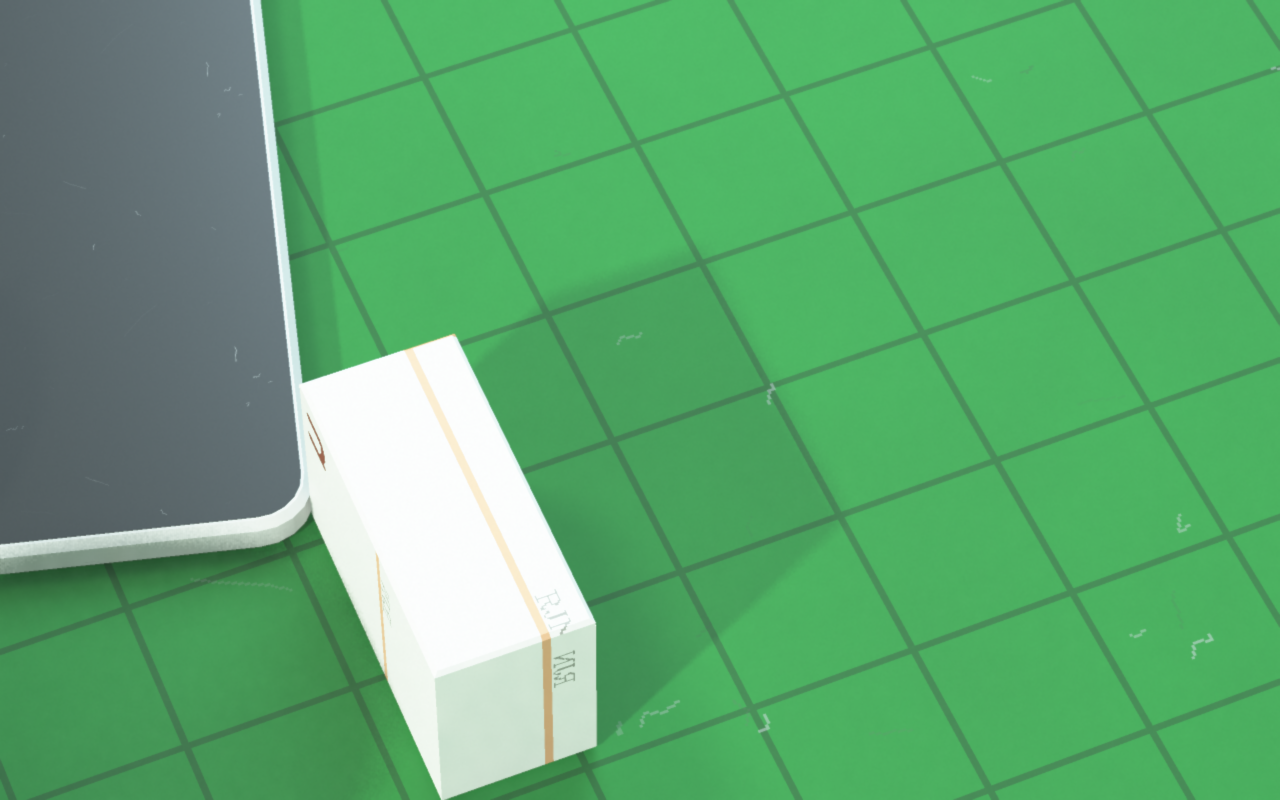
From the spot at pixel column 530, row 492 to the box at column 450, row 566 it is 2 centimeters.
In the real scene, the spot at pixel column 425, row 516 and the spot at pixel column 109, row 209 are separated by 12 centimeters, point to point.
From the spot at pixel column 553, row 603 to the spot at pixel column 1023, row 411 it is 12 centimeters.
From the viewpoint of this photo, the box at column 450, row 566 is 79 centimeters away.
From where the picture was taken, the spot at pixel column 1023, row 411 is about 86 centimeters away.
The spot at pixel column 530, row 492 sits 80 centimeters from the camera.
